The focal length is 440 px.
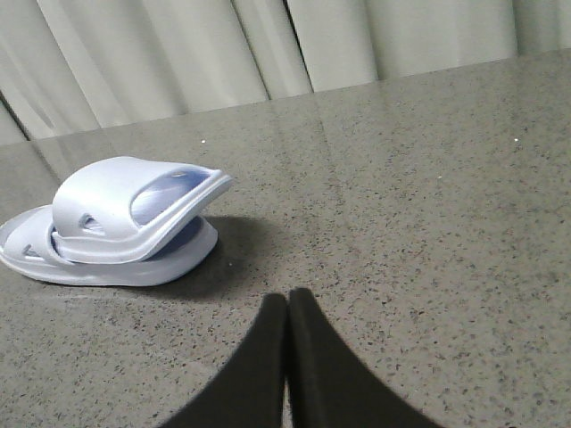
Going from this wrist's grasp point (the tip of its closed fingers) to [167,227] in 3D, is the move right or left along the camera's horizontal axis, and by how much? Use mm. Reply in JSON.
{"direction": "left", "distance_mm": 76}

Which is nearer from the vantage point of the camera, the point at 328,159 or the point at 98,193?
the point at 98,193

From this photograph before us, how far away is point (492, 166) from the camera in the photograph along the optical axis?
349 millimetres

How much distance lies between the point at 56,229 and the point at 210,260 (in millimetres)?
120

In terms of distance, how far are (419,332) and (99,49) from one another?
694mm

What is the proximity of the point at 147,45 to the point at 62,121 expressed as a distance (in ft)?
0.924

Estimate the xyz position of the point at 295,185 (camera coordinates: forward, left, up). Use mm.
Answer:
(420, -7, 18)

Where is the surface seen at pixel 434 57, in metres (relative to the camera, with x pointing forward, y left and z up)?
(0.559, -0.185, 0.187)

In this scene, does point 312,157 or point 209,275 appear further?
point 312,157

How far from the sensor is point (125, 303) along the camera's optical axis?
34.5 centimetres

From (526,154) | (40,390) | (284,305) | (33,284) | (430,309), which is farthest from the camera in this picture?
(33,284)

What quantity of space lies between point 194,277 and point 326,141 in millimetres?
222

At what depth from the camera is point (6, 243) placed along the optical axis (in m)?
0.414

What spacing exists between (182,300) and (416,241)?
0.574 feet

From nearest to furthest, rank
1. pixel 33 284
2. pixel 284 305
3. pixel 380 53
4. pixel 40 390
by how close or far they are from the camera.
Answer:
1. pixel 284 305
2. pixel 40 390
3. pixel 33 284
4. pixel 380 53

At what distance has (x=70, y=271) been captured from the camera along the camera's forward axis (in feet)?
1.218

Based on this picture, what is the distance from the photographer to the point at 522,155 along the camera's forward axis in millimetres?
348

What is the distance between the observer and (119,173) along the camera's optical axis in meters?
0.320

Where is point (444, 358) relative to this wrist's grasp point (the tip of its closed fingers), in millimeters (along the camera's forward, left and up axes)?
(105, -78, -46)

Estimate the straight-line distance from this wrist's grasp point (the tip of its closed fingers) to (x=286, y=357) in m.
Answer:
0.030

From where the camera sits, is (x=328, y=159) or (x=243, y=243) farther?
(x=328, y=159)

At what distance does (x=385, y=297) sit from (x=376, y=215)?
88 millimetres

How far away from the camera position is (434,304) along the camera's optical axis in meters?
0.252

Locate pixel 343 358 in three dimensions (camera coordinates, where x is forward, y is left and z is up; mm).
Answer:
(80, -10, -28)

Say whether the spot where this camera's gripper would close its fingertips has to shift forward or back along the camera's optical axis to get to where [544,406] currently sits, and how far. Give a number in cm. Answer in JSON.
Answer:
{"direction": "forward", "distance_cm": 7.2}

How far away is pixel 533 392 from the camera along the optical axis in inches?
7.71

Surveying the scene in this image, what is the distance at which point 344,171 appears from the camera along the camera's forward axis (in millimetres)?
414
